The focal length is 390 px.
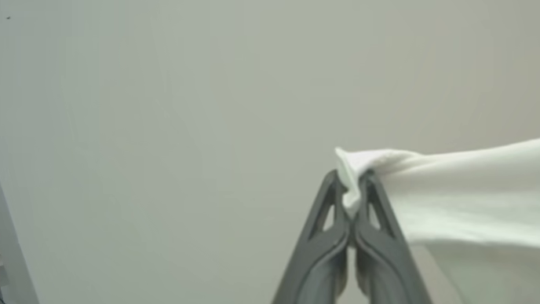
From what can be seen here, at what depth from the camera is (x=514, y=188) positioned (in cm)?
10.0

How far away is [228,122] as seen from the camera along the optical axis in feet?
1.338

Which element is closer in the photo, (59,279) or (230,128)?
(230,128)

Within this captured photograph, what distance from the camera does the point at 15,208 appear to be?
1.501ft

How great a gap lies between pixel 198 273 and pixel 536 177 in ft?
1.344

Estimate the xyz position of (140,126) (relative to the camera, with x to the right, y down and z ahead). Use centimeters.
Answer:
(-13.2, -2.7, 42.1)

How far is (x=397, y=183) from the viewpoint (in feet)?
0.337

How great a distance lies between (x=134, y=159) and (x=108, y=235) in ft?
0.317

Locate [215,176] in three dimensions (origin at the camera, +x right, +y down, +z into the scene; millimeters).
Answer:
(-57, 26, 424)

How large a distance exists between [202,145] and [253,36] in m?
0.124

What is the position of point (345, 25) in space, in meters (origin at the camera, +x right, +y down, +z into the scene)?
(0.075, -0.126, 0.374)

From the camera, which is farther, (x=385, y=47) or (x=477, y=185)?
(x=385, y=47)

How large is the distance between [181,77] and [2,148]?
0.679 feet

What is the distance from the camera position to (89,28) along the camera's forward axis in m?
0.406

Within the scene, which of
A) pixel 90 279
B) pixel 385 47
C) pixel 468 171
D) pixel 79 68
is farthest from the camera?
pixel 90 279

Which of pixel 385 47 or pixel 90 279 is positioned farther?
pixel 90 279

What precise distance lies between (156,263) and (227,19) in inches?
11.03

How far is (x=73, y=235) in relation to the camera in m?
0.461

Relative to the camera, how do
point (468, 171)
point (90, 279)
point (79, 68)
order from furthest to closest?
point (90, 279) → point (79, 68) → point (468, 171)

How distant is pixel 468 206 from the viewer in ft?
0.339

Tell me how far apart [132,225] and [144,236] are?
18 mm

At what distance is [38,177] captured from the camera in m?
0.445

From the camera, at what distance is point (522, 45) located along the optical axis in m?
0.358
